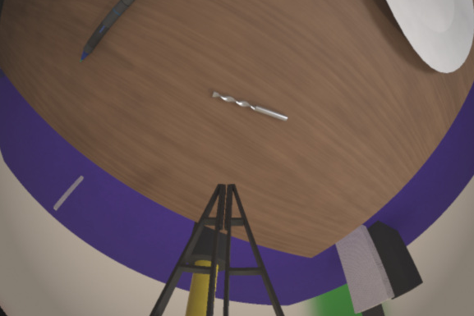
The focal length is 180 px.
> In this image, how far are the gripper's fingertips from the drill bit?
[A] 350 millimetres
[B] 169 millimetres
[C] 39 millimetres
[D] 81 millimetres
[D] 81 millimetres
> Check whether the marker sits less than 100 millimetres away from the jaw tips.
[A] Yes
[B] No
[B] No
> On which side, left or right, of the fingers is the spot at pixel 372,194?
[A] right
[B] left
[A] right
> What's the forward offset of the spot at pixel 431,111 from the fingertips along the tool axis?
[A] 31 millimetres
[B] 67 millimetres
[C] 14 millimetres
[B] 67 millimetres
> right shift needed to reach the spot at pixel 258,222?
[A] No
[B] Yes
[B] Yes
> Estimate the camera's range to the spot at pixel 258,222.
[A] 258 millimetres
[B] 565 millimetres
[A] 258 millimetres
